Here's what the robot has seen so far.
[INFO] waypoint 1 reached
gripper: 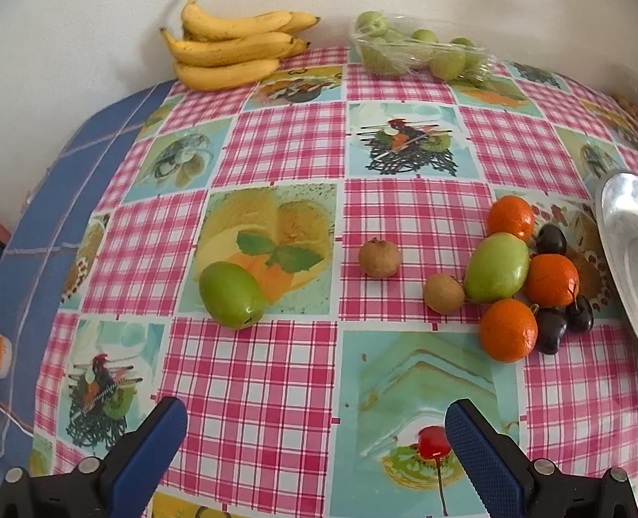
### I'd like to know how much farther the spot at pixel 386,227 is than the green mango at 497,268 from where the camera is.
63 mm

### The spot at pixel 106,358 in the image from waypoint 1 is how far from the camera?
204 mm

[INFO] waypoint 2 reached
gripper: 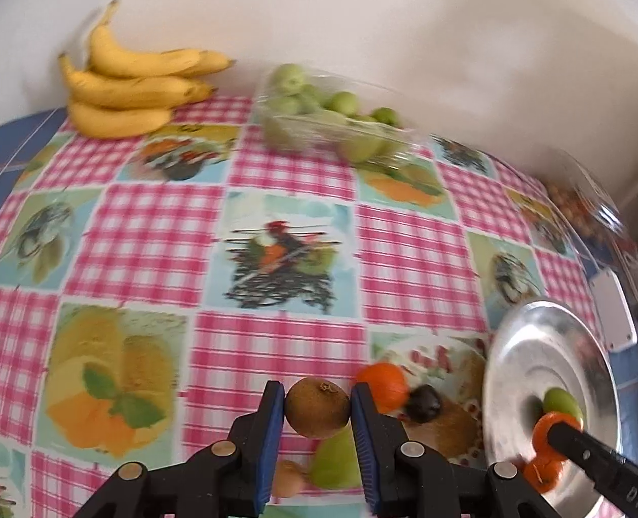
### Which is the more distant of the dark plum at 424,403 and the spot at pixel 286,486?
the dark plum at 424,403

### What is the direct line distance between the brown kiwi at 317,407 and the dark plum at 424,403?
116 mm

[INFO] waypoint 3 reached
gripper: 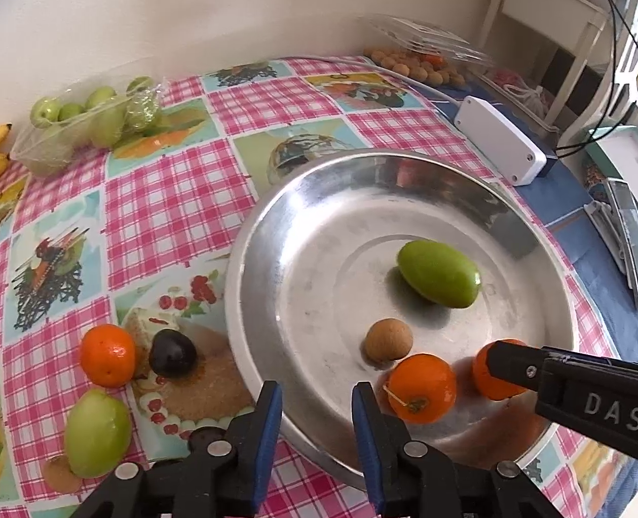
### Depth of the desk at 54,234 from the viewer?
205 mm

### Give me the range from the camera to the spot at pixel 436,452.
68 mm

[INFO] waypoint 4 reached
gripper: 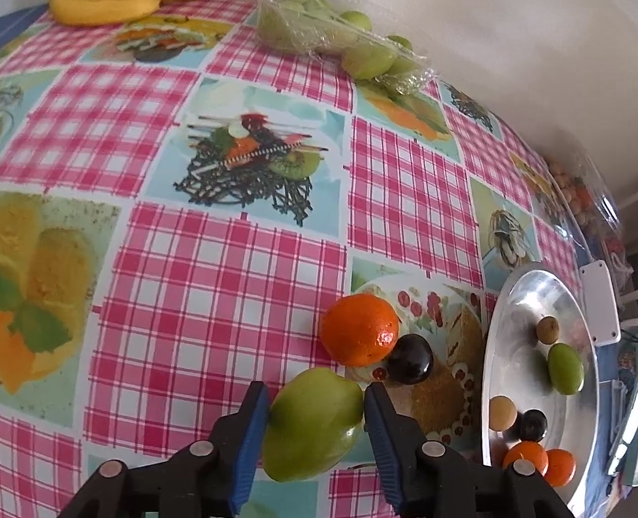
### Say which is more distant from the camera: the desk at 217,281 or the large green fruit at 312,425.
the desk

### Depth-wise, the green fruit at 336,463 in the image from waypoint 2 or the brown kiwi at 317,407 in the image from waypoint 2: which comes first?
the brown kiwi

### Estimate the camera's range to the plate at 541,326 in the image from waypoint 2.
258 mm

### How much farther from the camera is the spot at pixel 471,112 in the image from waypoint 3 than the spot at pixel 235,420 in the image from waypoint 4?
223 mm

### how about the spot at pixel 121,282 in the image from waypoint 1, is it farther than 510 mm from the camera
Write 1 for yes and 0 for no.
0

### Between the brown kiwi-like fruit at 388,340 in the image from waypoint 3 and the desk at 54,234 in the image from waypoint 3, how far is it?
287 mm

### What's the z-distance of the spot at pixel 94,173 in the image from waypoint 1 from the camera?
360 mm

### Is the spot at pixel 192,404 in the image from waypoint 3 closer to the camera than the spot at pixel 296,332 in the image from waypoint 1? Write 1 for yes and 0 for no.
1

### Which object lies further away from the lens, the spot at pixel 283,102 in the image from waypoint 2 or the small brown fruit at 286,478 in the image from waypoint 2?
the spot at pixel 283,102 in the image from waypoint 2

